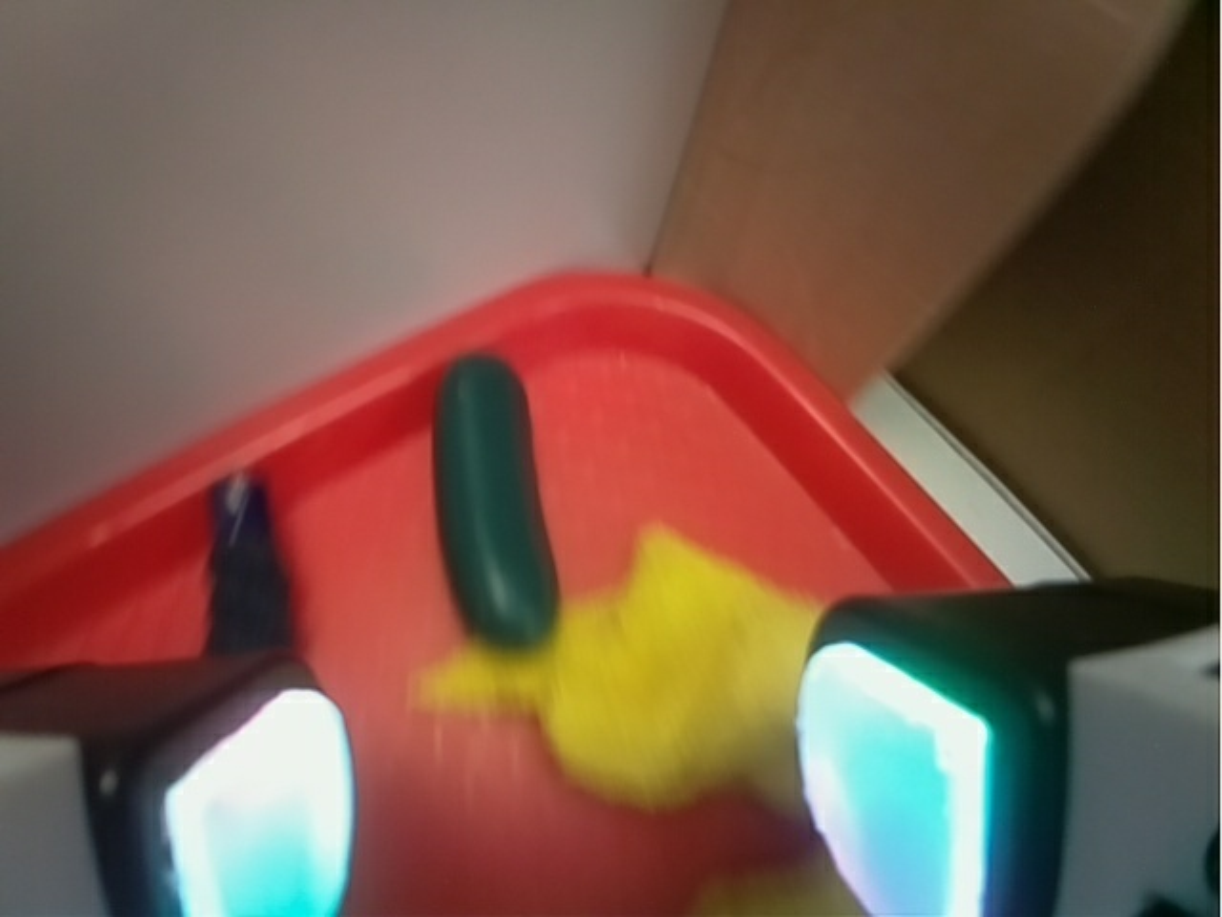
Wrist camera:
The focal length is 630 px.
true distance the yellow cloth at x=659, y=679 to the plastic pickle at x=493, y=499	5.1 centimetres.
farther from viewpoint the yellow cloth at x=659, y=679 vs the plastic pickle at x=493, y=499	The plastic pickle.
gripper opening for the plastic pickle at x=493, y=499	2.3 centimetres.
